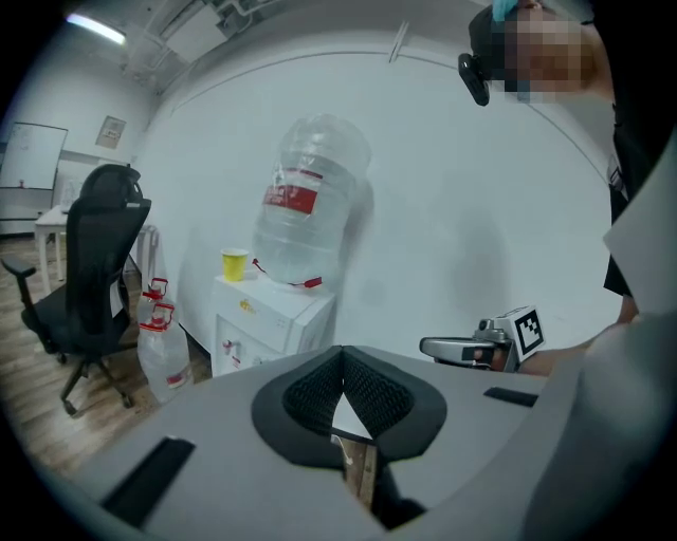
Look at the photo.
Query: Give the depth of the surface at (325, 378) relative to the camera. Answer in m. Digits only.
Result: 0.080
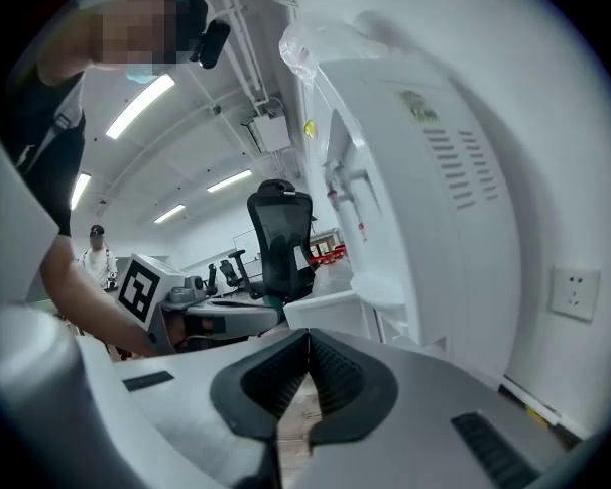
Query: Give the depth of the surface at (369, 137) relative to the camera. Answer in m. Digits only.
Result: 0.149
